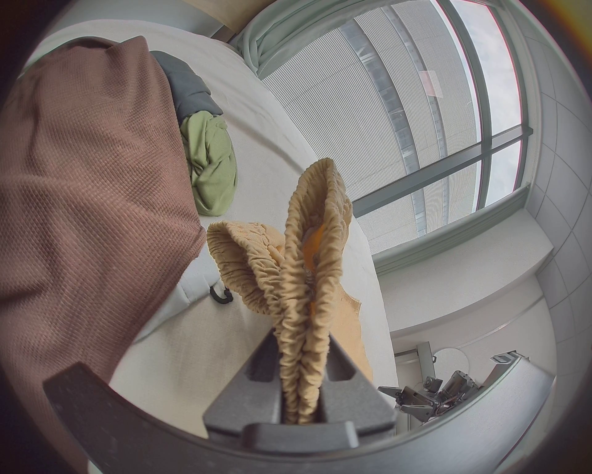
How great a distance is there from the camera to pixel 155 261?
79mm

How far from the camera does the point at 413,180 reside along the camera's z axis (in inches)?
46.23

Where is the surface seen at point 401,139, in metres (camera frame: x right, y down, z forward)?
(0.828, -0.765, 0.983)

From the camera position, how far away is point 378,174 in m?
1.236

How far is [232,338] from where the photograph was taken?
0.135 metres

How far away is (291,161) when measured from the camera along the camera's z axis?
0.446 meters

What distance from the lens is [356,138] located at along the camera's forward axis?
101.7 centimetres

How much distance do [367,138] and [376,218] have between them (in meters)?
0.782

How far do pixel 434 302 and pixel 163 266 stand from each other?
89.89 inches

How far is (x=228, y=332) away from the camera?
0.135m

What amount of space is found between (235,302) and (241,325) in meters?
0.025

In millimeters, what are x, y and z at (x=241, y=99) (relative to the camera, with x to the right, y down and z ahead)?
(-147, -376, 340)

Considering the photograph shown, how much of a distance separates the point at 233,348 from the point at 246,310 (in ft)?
0.141

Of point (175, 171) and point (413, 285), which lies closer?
point (175, 171)

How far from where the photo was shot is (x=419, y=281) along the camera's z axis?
163.2 cm

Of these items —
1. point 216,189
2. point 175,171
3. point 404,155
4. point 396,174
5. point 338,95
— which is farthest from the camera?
point 396,174

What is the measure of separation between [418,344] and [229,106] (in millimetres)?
2788

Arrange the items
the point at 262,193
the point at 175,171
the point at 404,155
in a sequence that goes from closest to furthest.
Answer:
the point at 175,171
the point at 262,193
the point at 404,155

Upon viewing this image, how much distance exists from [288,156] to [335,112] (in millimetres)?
811

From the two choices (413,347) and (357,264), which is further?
(413,347)

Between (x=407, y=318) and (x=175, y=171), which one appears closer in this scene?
(x=175, y=171)

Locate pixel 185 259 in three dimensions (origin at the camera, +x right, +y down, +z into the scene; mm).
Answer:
(-83, 17, 105)

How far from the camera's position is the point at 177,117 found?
0.379 ft
